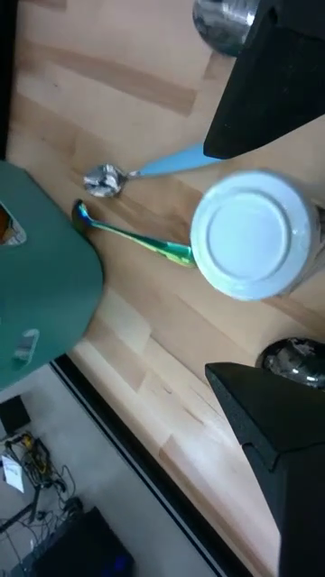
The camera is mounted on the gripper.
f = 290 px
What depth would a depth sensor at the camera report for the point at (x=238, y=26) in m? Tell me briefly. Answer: Depth: 0.170 meters.
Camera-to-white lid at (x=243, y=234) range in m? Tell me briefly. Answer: About 0.101 meters from the camera.
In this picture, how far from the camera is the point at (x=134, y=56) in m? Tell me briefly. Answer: Somewhere near 0.242 meters.
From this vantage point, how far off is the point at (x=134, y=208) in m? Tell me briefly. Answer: 0.272 meters from the camera.
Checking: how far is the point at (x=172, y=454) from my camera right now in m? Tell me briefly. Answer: Its depth is about 0.300 meters.
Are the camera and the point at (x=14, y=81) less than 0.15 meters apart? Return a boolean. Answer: false
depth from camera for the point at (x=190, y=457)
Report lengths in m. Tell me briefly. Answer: It's about 0.285 meters away.
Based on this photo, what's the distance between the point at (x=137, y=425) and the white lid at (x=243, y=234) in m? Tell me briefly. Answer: Estimated: 0.292 meters.
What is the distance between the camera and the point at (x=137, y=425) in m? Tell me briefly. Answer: Around 0.328 meters.
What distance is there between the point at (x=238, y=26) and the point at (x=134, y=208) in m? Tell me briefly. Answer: Roughly 0.148 meters in a straight line.
